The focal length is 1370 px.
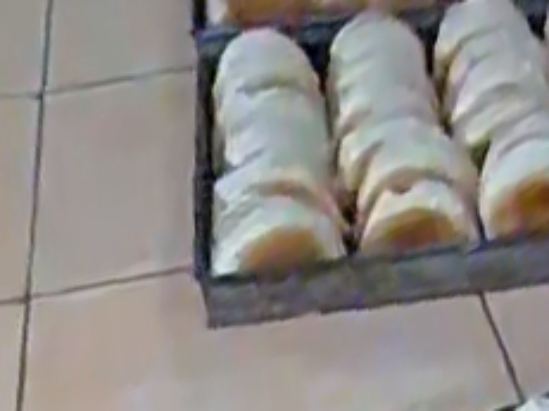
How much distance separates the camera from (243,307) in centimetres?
117.1

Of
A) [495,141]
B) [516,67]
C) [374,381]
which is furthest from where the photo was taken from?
[516,67]

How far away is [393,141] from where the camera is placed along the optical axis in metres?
1.25

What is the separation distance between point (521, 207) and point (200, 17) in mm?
472

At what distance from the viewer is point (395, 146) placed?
1240mm

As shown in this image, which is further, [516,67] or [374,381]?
[516,67]

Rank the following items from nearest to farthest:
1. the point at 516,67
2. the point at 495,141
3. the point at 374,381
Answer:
1. the point at 374,381
2. the point at 495,141
3. the point at 516,67

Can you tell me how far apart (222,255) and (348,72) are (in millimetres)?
290

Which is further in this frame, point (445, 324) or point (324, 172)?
point (324, 172)

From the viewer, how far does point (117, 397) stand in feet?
3.80

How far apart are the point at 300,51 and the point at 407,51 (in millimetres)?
137

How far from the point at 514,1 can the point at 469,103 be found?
0.21 meters

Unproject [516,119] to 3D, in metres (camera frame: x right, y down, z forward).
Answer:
(0.226, -0.080, 1.271)

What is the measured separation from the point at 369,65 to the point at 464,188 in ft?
0.71

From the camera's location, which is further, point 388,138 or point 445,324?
point 388,138

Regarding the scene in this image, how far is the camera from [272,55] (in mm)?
1425

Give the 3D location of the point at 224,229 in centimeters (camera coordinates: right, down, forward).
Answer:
(-4.2, 2.0, 115.7)

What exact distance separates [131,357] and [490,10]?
55.6 centimetres

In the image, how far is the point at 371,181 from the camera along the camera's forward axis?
120.7 cm

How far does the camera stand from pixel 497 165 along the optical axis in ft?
3.92

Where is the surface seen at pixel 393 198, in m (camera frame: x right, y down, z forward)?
(0.102, -0.006, 1.179)

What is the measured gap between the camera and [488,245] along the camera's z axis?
45.27 inches

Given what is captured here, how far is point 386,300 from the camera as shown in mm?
1144
